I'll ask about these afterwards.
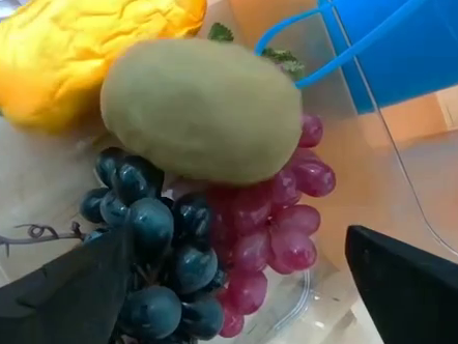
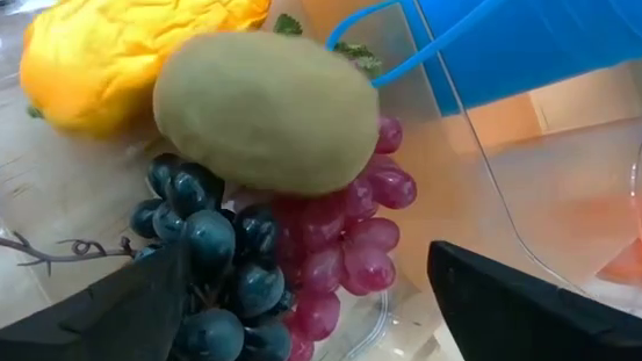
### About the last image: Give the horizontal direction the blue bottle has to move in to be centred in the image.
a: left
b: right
a

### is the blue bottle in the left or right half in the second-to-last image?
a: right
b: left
a

